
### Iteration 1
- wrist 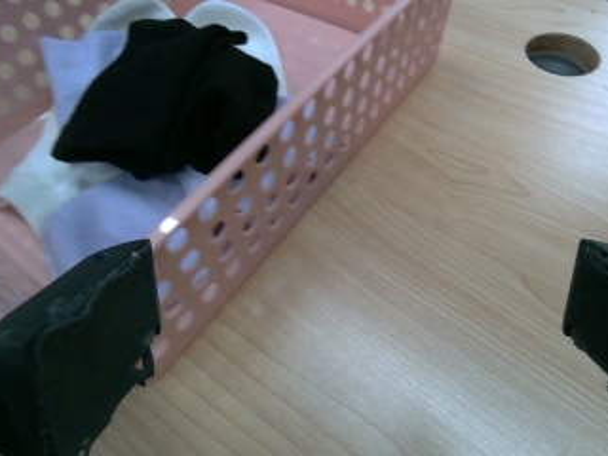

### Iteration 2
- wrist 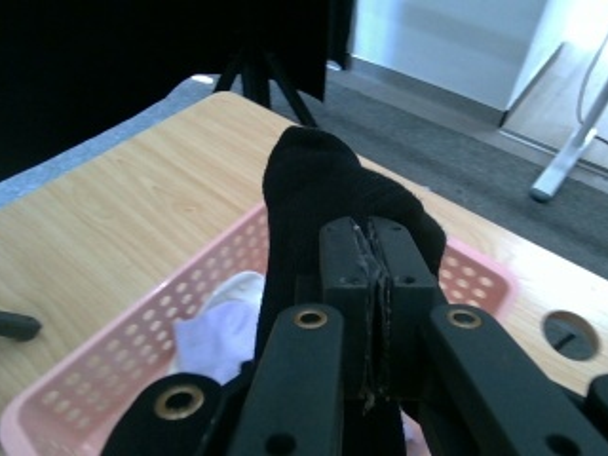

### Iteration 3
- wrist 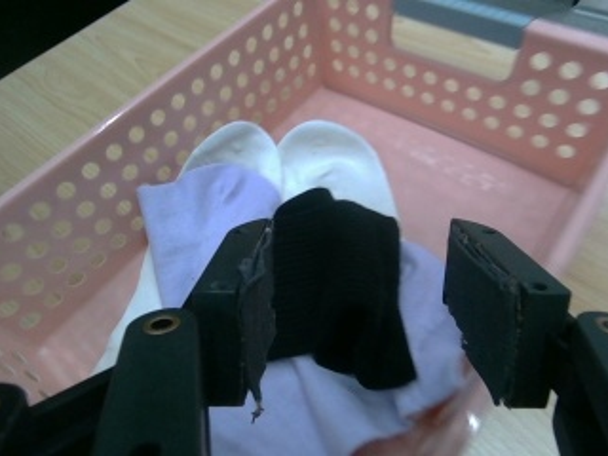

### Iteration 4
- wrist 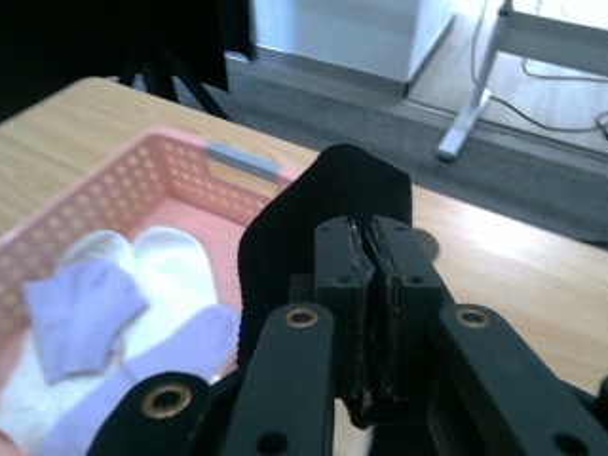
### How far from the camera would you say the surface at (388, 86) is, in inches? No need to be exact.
66 inches.

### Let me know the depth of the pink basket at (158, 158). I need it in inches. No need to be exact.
17 inches.

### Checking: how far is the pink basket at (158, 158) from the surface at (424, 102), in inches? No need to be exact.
58 inches.

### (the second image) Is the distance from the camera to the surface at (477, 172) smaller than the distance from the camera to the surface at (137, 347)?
Nope.

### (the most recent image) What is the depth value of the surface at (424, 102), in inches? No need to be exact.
65 inches.

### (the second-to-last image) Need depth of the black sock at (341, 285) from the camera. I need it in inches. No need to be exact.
6 inches.

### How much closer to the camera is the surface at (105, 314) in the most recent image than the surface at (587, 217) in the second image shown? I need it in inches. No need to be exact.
36 inches.

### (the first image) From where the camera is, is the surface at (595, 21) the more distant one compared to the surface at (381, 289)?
Yep.

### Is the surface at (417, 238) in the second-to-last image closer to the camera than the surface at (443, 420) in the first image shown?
Nope.

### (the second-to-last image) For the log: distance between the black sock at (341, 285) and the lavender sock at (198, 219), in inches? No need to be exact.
4 inches.

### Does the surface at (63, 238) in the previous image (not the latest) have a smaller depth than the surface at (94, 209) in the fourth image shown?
Yep.

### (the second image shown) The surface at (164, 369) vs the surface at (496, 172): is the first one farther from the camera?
Nope.

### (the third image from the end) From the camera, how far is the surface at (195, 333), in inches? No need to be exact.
13 inches.

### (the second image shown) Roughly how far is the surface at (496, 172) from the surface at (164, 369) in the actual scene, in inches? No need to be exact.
54 inches.

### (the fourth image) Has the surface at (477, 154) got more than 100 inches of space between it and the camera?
Nope.

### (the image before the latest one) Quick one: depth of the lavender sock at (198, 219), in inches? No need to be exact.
9 inches.

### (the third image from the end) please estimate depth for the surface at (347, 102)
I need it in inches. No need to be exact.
68 inches.

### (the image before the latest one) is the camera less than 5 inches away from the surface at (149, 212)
Nope.

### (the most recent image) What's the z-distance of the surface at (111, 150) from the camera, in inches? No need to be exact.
20 inches.

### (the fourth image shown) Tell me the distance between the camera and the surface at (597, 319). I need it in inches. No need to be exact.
14 inches.

